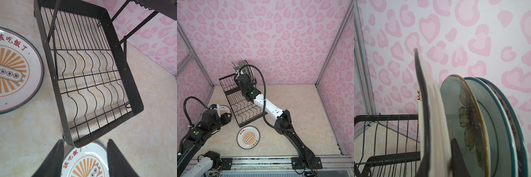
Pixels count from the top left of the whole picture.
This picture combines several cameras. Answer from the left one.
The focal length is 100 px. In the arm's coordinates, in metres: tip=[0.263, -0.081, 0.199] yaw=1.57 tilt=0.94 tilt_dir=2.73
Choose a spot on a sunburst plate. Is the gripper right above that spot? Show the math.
Sunburst plate: at (85, 162)
Where the gripper would land: (48, 134)
Offset right in the picture ≈ 0.104 m
Offset up in the picture ≈ -0.068 m
Picture right, in the arm's axes = (cos(yaw), sin(yaw)) = (cos(1.57), sin(1.57)) = (0.001, 1.000)
Picture up, in the arm's axes = (-sin(yaw), cos(yaw)) = (-1.000, 0.001)
Move = offset right × picture right + offset up × picture up = 0.104 × (0.001, 1.000) + (-0.068) × (-1.000, 0.001) = (0.068, 0.104) m
Target = tip + move = (0.263, -0.081) + (0.068, 0.104) = (0.331, 0.023) m
Distance to move = √(0.068² + 0.104²) = 0.124 m
Lined up (within 0.02 m)? 0.124 ≥ 0.02, so no
